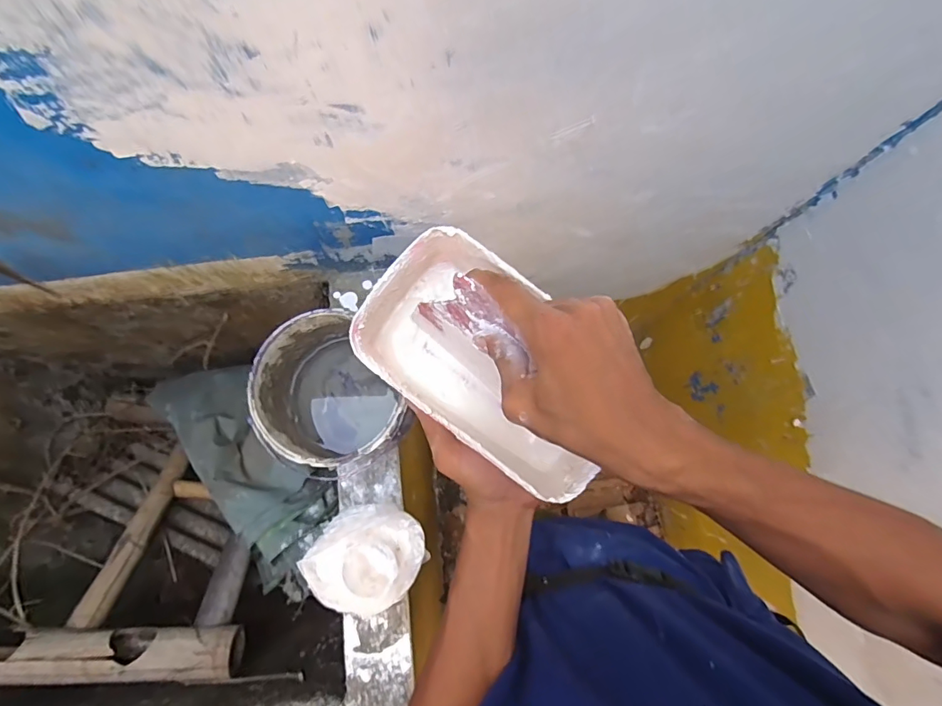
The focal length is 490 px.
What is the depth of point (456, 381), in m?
0.307
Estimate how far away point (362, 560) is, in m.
0.629
